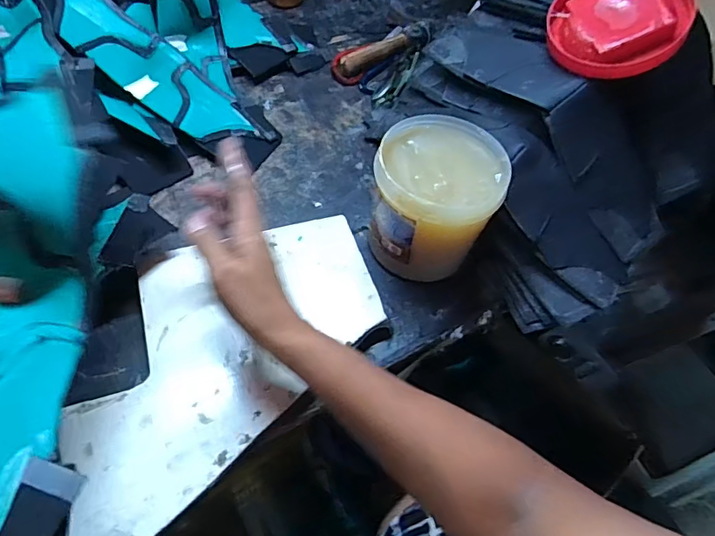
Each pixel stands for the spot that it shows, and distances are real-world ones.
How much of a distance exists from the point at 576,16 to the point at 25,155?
1.637 feet

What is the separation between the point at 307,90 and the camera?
2.264 ft

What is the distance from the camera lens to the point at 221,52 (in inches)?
26.10

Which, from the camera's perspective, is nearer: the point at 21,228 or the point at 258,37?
the point at 21,228

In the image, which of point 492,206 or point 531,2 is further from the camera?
point 531,2

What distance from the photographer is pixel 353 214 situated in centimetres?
57.9

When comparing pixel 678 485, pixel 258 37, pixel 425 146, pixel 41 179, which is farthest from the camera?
pixel 678 485

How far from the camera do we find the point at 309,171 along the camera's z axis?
23.91 inches

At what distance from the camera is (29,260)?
31.4cm

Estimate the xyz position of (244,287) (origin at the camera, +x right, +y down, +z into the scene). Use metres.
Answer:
(-0.082, 0.013, 0.353)

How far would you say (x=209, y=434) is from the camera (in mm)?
405

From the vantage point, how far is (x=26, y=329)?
1.042ft

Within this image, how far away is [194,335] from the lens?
0.450 meters

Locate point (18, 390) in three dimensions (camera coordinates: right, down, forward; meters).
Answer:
(-0.209, 0.075, 0.296)

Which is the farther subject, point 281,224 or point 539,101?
point 281,224

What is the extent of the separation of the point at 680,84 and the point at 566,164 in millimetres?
130

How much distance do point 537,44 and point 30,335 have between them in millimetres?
551

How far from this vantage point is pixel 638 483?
3.868 ft

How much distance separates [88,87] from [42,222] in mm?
255

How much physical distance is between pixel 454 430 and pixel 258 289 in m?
0.168

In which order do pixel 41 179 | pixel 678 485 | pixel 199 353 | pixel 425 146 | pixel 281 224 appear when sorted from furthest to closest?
pixel 678 485 > pixel 281 224 > pixel 425 146 > pixel 199 353 > pixel 41 179

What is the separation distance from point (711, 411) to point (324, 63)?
116.9cm

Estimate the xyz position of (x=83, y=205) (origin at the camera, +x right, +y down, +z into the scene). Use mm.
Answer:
(-182, -42, 316)
